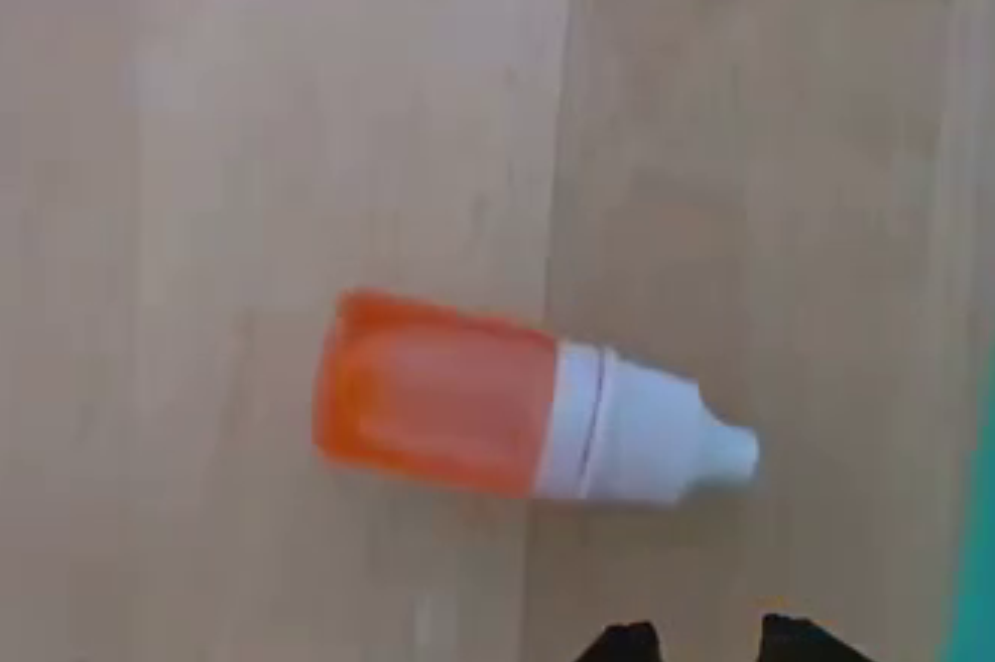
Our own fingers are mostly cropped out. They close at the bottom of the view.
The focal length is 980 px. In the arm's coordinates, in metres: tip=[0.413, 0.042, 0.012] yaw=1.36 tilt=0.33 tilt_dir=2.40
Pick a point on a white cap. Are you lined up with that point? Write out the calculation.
White cap: at (639, 445)
Where the gripper would land: (665, 612)
Gap right in the picture ≈ -0.006 m
Gap up in the picture ≈ 0.022 m
Picture right, in the arm's axes = (cos(yaw), sin(yaw)) = (cos(1.36), sin(1.36)) = (0.209, 0.978)
Picture up, in the arm's axes = (-sin(yaw), cos(yaw)) = (-0.978, 0.209)
Move = gap right × picture right + gap up × picture up = -0.006 × (0.209, 0.978) + 0.022 × (-0.978, 0.209) = (-0.023, -0.001) m
New position = tip + move = (0.413, 0.042) + (-0.023, -0.001) = (0.390, 0.041) m
Length of the move = √((-0.023)² + (-0.001)²) = 0.023 m
Lined up (within 0.02 m)? 0.023 ≥ 0.02, so no
